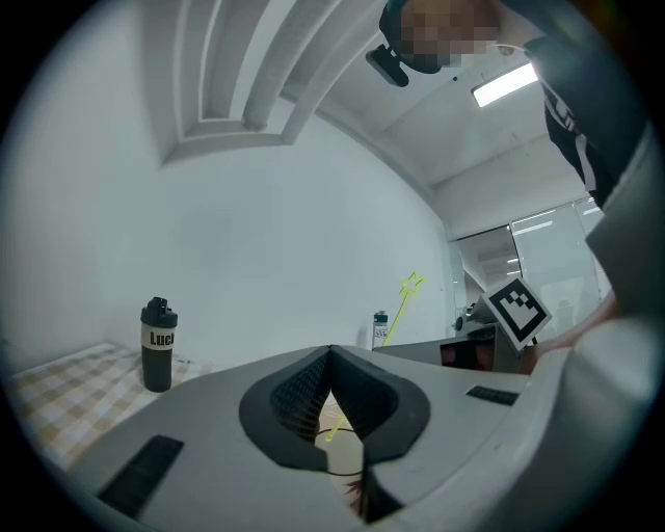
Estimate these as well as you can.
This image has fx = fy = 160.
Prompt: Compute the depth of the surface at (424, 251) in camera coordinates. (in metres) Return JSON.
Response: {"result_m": 1.436}

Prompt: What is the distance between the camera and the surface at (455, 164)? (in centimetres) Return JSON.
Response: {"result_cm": 205.7}

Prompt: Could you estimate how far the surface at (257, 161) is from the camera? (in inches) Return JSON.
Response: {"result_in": 25.1}

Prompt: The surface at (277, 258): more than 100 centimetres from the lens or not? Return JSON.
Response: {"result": false}

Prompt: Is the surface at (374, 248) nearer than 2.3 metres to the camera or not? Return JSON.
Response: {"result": true}

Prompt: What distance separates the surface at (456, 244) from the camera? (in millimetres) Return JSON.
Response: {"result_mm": 2224}

